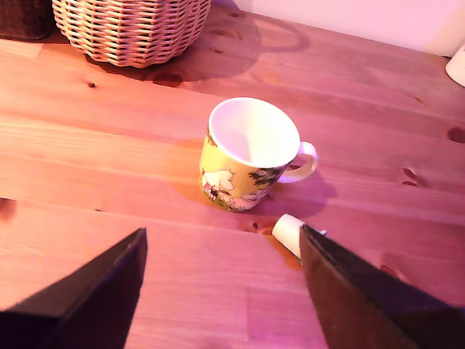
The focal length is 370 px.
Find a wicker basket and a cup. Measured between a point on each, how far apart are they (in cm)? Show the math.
Wicker basket: at (129, 18), depth ~ 38.3 cm
Cup: at (252, 140), depth ~ 37.2 cm
Offset in the image plane ~ 17.8 cm
Depth offset = 38.3 - 37.2 = 1.1 cm
Straight-line distance = sqrt(offset in the image plane**2 + depth offset**2) = sqrt(17.8**2 + 1.1**2) = 17.8 cm
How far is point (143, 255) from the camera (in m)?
0.129
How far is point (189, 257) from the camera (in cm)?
31.8
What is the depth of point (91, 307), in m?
0.090
